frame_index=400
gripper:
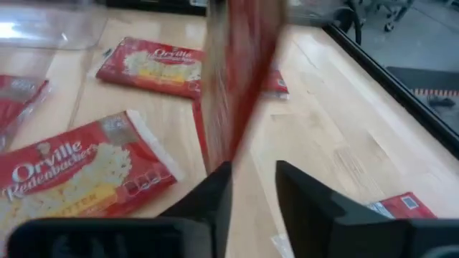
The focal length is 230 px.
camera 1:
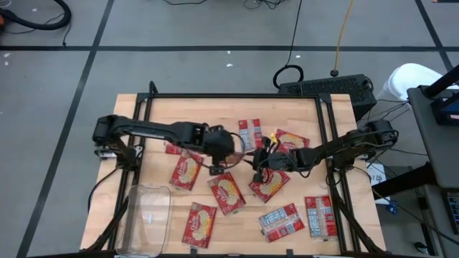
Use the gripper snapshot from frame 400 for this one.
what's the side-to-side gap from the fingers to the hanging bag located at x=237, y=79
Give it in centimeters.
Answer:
left: 0.7
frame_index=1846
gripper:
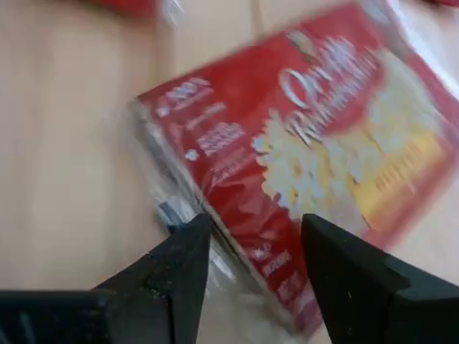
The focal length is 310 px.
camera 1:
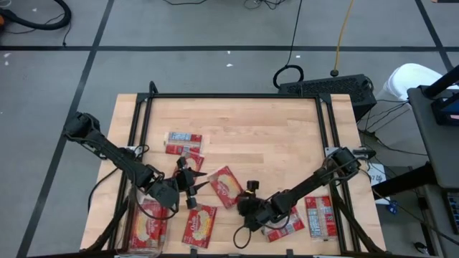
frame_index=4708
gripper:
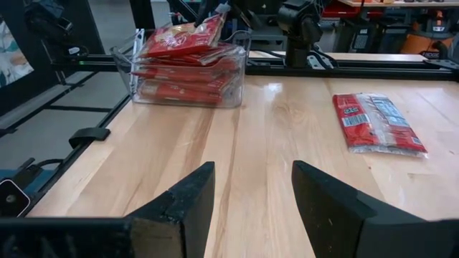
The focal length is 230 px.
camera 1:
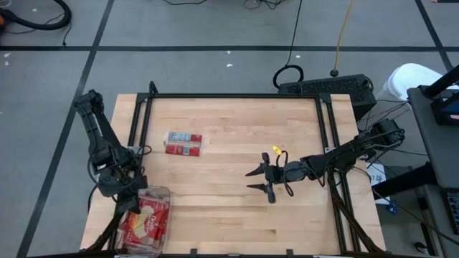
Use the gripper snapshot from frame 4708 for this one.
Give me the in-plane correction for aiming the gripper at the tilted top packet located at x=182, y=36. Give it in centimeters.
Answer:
left: 10.2, then up: 6.8
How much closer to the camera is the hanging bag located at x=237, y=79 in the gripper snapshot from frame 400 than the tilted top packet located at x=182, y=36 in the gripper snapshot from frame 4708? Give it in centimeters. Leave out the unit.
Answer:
31.4
